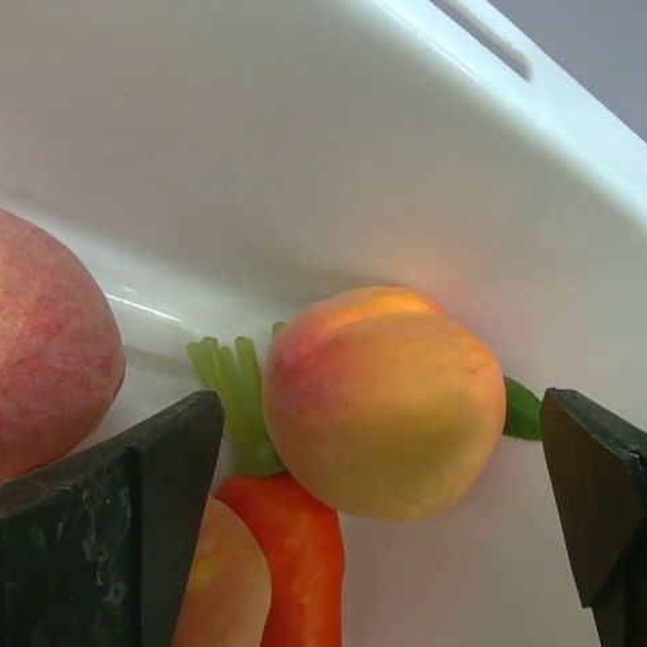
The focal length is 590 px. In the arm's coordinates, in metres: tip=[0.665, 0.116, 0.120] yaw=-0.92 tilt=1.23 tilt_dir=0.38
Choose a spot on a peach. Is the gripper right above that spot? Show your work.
Peach: at (382, 378)
Spot straight below the gripper: (353, 405)
Error right in the picture ≈ 0.006 m
Error up in the picture ≈ 0.008 m
Picture right, in the arm's axes = (cos(yaw), sin(yaw)) = (cos(-0.92), sin(-0.92)) = (0.606, -0.796)
Picture up, in the arm's axes = (-sin(yaw), cos(yaw)) = (0.796, 0.606)
Move = error right × picture right + error up × picture up = 0.006 × (0.606, -0.796) + 0.008 × (0.796, 0.606) = (0.010, 0.000) m
Goal = tip + move = (0.665, 0.116) + (0.010, 0.000) = (0.675, 0.116) m
Length of the move = √(0.010² + 0.000²) = 0.010 m
Lined up (within 0.02 m)? 0.010 < 0.02, so yes
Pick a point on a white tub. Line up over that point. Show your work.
White tub: at (271, 151)
Spot straight below the gripper: (353, 405)
Error right in the picture ≈ -0.032 m
Error up in the picture ≈ 0.062 m
Picture right, in the arm's axes = (cos(yaw), sin(yaw)) = (cos(-0.92), sin(-0.92)) = (0.606, -0.796)
Picture up, in the arm's axes = (-sin(yaw), cos(yaw)) = (0.796, 0.606)
Move = error right × picture right + error up × picture up = -0.032 × (0.606, -0.796) + 0.062 × (0.796, 0.606) = (0.030, 0.063) m
Goal = tip + move = (0.665, 0.116) + (0.030, 0.063) = (0.695, 0.179) m
Length of the move = √(0.030² + 0.063²) = 0.070 m
Lined up before the move (within 0.02 m)? 0.070 ≥ 0.02, so no
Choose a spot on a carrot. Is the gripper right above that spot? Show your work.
Carrot: at (291, 522)
Spot straight below the gripper: (353, 405)
Error right in the picture ≈ 0.007 m (measured in the arm's xy plane; from this camera angle, the point appears left of the landing spot)
Error up in the picture ≈ -0.033 m
Picture right, in the arm's axes = (cos(yaw), sin(yaw)) = (cos(-0.92), sin(-0.92)) = (0.606, -0.796)
Picture up, in the arm's axes = (-sin(yaw), cos(yaw)) = (0.796, 0.606)
Move = error right × picture right + error up × picture up = 0.007 × (0.606, -0.796) + (-0.033) × (0.796, 0.606) = (-0.022, -0.026) m
Goal = tip + move = (0.665, 0.116) + (-0.022, -0.026) = (0.643, 0.090) m
Length of the move = √((-0.022)² + (-0.026)²) = 0.034 m
Lined up (within 0.02 m)? 0.034 ≥ 0.02, so no
